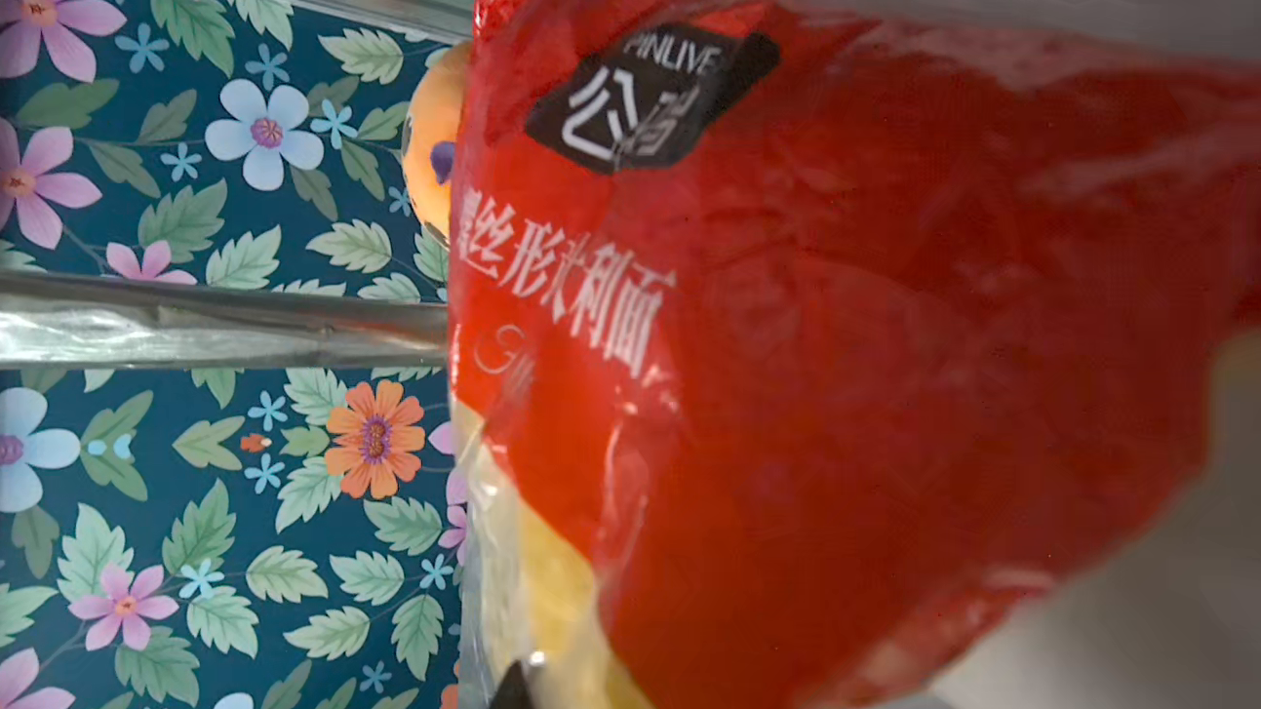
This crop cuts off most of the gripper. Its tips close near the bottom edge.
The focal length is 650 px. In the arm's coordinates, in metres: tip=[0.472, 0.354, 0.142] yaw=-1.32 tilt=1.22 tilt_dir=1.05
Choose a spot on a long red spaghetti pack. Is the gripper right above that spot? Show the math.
Long red spaghetti pack: at (845, 227)
Spot straight below the gripper: (894, 640)
Gap right in the picture ≈ 0.043 m (as if seen from straight overhead; perspective puts the point's pixel left of the landing spot)
Gap up in the picture ≈ 0.052 m
Picture right, in the arm's axes = (cos(yaw), sin(yaw)) = (cos(-1.32), sin(-1.32)) = (0.248, -0.969)
Picture up, in the arm's axes = (-sin(yaw), cos(yaw)) = (0.969, 0.248)
Move = gap right × picture right + gap up × picture up = 0.043 × (0.248, -0.969) + 0.052 × (0.969, 0.248) = (0.061, -0.029) m
New position = tip + move = (0.472, 0.354) + (0.061, -0.029) = (0.533, 0.325) m
Distance to move = √(0.061² + (-0.029)²) = 0.068 m
Lined up (within 0.02 m)? 0.068 ≥ 0.02, so no
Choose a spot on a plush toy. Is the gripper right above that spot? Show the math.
Plush toy: at (442, 90)
Spot straight below the gripper: (894, 640)
Gap right in the picture ≈ -0.220 m
Gap up in the picture ≈ 0.215 m
Picture right, in the arm's axes = (cos(yaw), sin(yaw)) = (cos(-1.32), sin(-1.32)) = (0.248, -0.969)
Picture up, in the arm's axes = (-sin(yaw), cos(yaw)) = (0.969, 0.248)
Move = gap right × picture right + gap up × picture up = -0.220 × (0.248, -0.969) + 0.215 × (0.969, 0.248) = (0.154, 0.267) m
New position = tip + move = (0.472, 0.354) + (0.154, 0.267) = (0.626, 0.621) m
Distance to move = √(0.154² + 0.267²) = 0.308 m
Lined up (within 0.02 m)? 0.308 ≥ 0.02, so no
